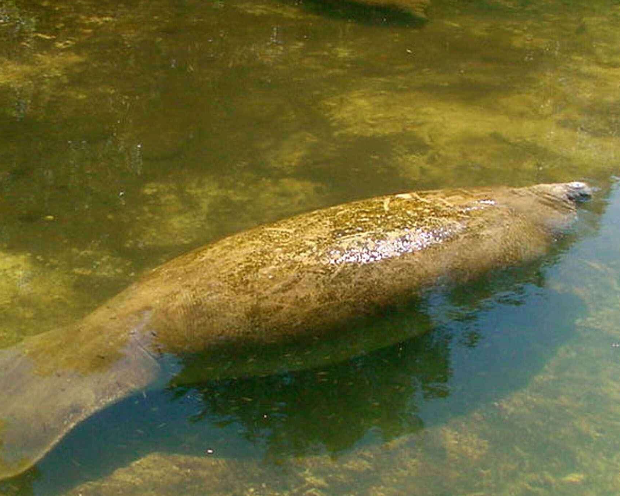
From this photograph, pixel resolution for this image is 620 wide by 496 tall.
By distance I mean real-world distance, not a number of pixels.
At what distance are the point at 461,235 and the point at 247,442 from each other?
50.3 inches

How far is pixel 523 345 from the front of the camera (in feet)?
11.7

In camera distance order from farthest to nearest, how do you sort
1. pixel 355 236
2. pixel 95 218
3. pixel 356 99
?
1. pixel 356 99
2. pixel 95 218
3. pixel 355 236

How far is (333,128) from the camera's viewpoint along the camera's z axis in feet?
16.6

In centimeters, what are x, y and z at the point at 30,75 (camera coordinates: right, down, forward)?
(-178, -110, 560)

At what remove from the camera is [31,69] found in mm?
5664

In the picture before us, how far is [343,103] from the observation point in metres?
5.35

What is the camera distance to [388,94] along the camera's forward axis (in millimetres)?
5508

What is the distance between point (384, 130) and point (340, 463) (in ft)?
8.25

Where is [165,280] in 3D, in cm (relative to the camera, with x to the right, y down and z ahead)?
(-58, 13, 350)

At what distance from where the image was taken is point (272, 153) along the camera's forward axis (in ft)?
15.7

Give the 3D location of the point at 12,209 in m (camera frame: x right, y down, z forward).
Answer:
(-1.45, -0.19, 4.29)

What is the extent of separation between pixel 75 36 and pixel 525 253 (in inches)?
149

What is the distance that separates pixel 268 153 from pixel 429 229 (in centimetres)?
141

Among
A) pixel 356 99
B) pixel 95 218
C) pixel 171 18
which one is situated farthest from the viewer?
pixel 171 18

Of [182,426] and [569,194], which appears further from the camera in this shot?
[569,194]

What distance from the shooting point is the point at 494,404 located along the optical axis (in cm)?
329

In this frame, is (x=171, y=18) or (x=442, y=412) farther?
(x=171, y=18)

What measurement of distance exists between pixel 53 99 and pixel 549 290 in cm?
319

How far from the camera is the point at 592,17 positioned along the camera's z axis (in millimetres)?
6799

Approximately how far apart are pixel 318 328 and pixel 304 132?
2000mm

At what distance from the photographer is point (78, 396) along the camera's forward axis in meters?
3.04

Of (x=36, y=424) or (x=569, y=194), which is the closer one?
(x=36, y=424)
